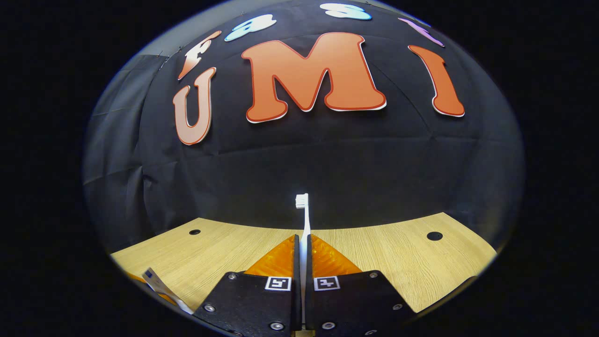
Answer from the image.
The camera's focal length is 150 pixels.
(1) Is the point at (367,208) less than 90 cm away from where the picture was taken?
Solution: yes
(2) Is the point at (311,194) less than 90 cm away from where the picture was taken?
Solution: yes
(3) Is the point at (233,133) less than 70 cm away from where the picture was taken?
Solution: yes
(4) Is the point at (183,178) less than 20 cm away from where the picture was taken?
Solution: no
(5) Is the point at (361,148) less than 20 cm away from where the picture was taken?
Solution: no
